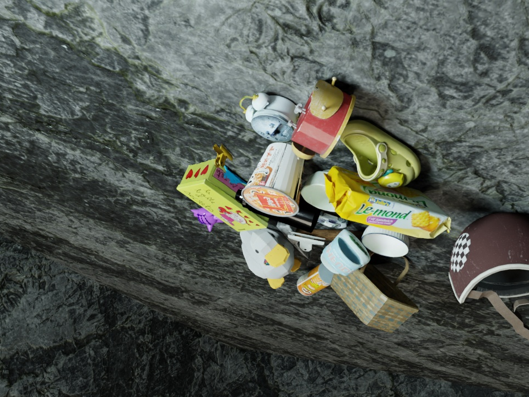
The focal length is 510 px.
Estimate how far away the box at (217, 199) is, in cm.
128.0
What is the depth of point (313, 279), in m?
1.64
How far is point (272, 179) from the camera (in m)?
1.01
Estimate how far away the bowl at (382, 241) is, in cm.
124.7
